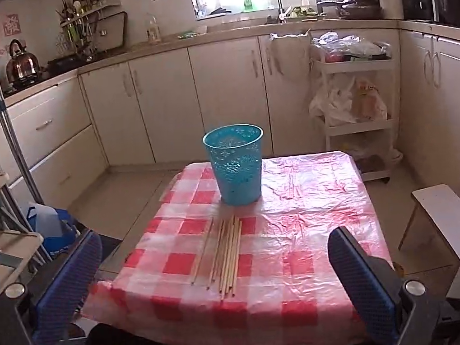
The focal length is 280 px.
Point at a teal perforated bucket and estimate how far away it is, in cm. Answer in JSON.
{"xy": [243, 166], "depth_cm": 59.9}
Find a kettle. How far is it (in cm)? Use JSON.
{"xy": [23, 67], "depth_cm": 137.8}
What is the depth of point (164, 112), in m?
1.60
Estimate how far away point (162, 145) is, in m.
1.71
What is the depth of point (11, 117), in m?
1.08
